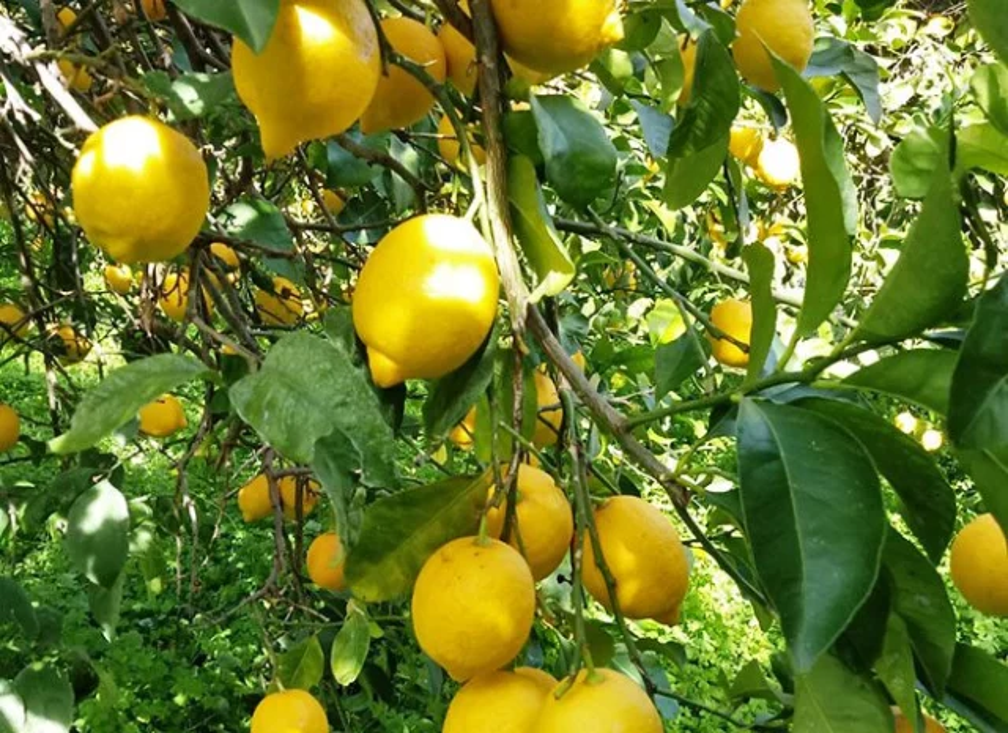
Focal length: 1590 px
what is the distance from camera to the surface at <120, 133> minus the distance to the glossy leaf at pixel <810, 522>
approx. 16.8 cm
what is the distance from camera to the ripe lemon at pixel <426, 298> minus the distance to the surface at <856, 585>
approx. 10.4 cm
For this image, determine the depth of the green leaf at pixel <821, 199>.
approx. 68.7 cm
